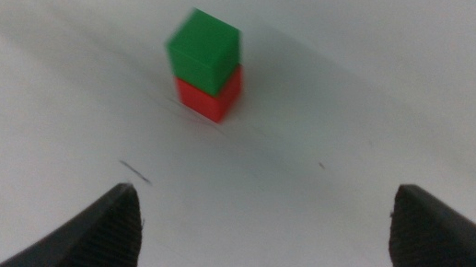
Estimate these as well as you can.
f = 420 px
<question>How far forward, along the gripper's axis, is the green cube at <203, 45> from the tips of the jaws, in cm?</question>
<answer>27.2 cm</answer>
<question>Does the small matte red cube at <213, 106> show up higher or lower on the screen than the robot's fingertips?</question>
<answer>higher</answer>
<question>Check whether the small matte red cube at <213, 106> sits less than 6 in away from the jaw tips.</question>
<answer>no</answer>
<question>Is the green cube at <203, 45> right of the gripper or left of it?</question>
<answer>left</answer>
